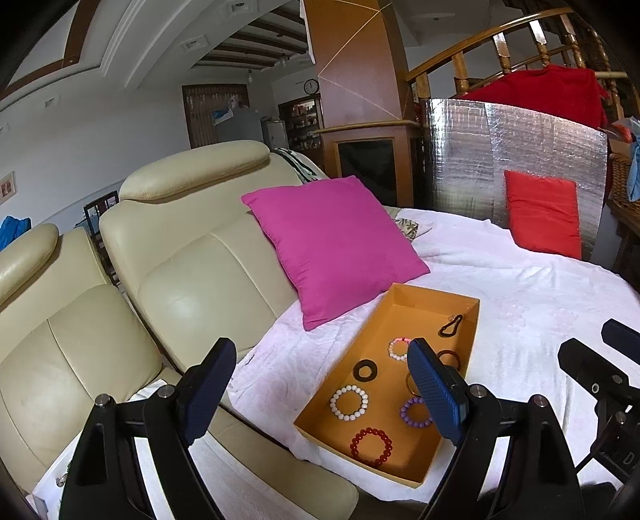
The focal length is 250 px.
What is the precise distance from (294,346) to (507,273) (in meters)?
0.637

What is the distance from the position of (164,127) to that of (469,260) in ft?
14.248

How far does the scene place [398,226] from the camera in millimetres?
740

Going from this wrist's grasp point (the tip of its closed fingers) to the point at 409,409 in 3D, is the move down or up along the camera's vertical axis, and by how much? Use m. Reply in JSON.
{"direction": "down", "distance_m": 0.175}

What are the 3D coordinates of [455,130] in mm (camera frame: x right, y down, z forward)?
(629, -669, 872)

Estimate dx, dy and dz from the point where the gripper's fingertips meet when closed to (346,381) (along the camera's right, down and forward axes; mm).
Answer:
(46, 150, 267)

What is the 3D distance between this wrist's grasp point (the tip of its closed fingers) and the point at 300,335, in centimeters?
41.0

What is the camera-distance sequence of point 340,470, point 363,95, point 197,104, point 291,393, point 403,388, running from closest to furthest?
1. point 340,470
2. point 403,388
3. point 291,393
4. point 363,95
5. point 197,104

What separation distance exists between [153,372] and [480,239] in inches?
40.68

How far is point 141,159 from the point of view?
269.2cm

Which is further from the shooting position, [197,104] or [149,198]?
[197,104]

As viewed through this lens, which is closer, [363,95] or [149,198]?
[149,198]

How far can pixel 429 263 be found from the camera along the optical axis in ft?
2.362

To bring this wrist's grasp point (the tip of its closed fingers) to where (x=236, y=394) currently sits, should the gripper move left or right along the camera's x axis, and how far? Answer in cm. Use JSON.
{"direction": "left", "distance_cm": 16.8}

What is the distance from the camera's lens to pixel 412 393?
13.66 inches

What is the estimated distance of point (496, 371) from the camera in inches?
13.05

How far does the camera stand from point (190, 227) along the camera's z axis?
559 mm

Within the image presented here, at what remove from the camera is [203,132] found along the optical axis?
349.0 centimetres

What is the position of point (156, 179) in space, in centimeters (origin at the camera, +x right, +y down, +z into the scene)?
(-40.9, -24.0, 48.4)

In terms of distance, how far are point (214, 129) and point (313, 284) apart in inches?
178.83

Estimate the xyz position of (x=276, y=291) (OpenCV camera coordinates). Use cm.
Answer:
(-10.1, 4.0, 57.2)

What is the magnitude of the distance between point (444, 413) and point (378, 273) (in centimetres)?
51.5

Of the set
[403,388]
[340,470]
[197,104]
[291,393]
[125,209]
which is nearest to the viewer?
[340,470]

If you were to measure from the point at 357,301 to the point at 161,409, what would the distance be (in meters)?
0.518

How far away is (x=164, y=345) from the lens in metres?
0.462

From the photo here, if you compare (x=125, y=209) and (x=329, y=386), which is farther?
(x=125, y=209)

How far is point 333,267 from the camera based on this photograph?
533 mm
